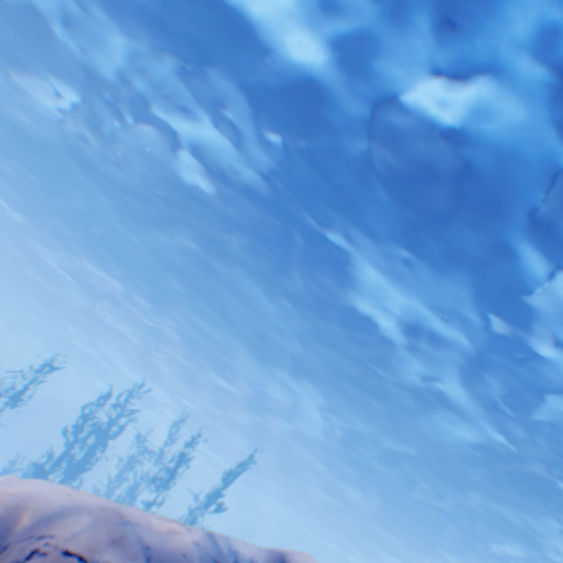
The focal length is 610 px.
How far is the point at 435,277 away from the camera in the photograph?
44.3 ft

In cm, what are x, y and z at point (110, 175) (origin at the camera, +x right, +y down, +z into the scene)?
(-498, -292, 1971)

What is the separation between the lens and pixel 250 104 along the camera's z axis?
43.1 feet

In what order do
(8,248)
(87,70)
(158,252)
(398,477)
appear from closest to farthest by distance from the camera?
(87,70), (158,252), (398,477), (8,248)

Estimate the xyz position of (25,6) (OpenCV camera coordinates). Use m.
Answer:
(-5.57, -5.87, 15.60)

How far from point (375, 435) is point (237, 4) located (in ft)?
53.9

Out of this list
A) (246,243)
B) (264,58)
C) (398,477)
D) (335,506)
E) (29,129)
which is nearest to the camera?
(264,58)

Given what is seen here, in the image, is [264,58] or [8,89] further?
[8,89]

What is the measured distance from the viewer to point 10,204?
2795 centimetres

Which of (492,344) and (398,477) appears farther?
(398,477)

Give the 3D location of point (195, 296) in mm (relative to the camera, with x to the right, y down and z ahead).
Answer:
(-3104, 750, 23324)

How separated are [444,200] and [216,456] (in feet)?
134

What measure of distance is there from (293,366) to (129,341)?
581 inches

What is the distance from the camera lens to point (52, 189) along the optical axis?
23513 millimetres

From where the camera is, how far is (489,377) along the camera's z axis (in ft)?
49.6

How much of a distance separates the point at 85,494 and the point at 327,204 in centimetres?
1044

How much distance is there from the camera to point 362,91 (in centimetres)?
1102

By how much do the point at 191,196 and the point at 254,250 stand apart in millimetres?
2182

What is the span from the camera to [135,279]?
25870mm

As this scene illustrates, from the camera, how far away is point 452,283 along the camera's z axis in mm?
13265

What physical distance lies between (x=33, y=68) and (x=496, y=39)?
1281 centimetres

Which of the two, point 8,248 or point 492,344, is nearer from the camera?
point 492,344

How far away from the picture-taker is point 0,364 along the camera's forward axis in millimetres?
46518
